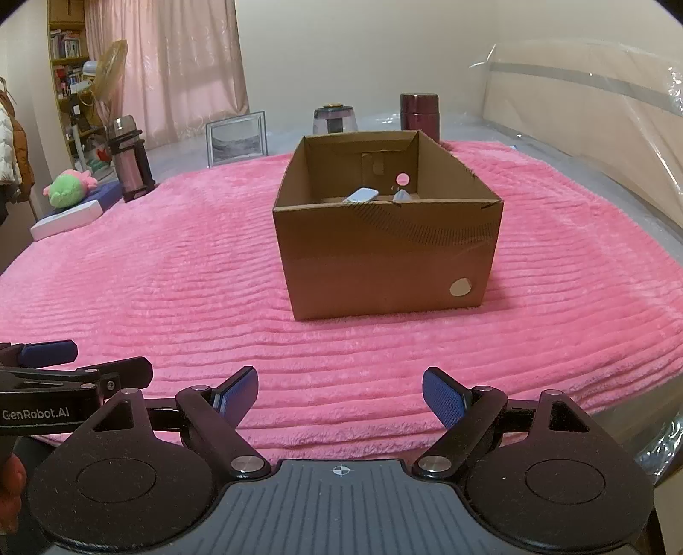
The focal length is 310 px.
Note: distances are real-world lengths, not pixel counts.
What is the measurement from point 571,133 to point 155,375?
132.2 cm

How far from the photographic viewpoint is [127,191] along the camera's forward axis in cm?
83.4

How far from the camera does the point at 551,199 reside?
54.5cm

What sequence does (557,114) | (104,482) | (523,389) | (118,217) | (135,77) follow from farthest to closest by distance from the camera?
1. (135,77)
2. (557,114)
3. (118,217)
4. (523,389)
5. (104,482)

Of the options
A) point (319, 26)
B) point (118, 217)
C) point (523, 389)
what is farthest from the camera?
point (319, 26)

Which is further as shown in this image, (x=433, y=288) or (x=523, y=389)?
(x=433, y=288)

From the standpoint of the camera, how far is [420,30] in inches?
44.69

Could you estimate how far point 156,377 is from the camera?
0.286 meters

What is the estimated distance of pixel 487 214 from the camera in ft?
0.869

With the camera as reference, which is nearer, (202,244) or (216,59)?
(202,244)

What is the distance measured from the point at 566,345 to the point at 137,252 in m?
0.701

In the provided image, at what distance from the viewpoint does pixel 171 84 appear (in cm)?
172.1

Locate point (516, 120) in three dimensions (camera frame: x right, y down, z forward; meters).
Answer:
(0.797, -0.789, 1.130)

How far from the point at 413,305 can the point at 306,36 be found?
1499 mm

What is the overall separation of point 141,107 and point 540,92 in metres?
2.553

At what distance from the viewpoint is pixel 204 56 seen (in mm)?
1644

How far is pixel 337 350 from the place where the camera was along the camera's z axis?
30.3 cm

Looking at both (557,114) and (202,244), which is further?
(557,114)

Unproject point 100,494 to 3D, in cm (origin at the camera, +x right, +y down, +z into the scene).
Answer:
(-4.3, 3.6, 3.7)

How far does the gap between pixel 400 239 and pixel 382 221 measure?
0.081 feet

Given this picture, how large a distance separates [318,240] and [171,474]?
0.248 metres

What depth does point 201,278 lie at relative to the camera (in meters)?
0.429

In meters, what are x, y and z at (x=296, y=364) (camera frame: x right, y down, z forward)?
(-0.041, 0.065, 0.291)
